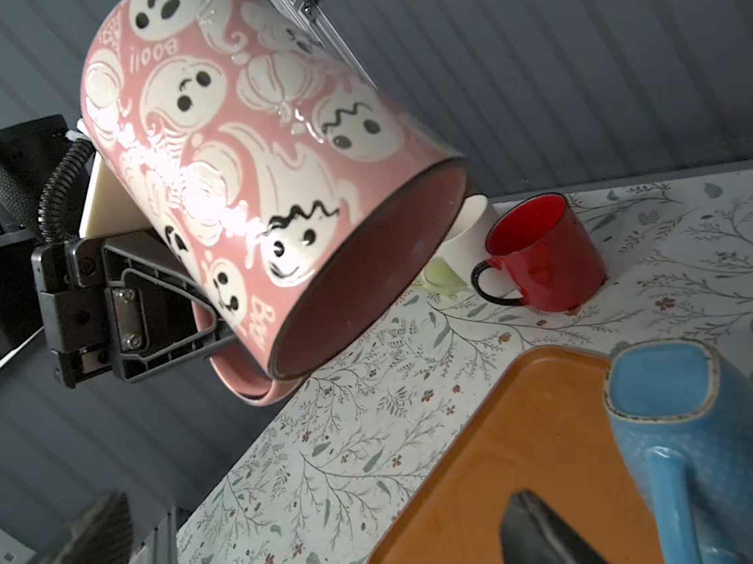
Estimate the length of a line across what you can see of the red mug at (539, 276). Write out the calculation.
Physical size ≈ 11.3 cm
Endpoints: (502, 215), (561, 311)
Size in the image = sqrt((561 - 502)^2 + (311 - 215)^2) = 113 px
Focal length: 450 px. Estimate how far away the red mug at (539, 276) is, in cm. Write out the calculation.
Depth = focal length * physical size / size in the image = 450 * 11.3 / 113 = 45.0 cm
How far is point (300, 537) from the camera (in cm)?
49.6
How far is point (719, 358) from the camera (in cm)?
21.6
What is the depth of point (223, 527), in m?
0.625
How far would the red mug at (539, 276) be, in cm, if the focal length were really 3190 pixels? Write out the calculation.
Depth = focal length * physical size / size in the image = 3190 * 11.3 / 113 = 319.0 cm
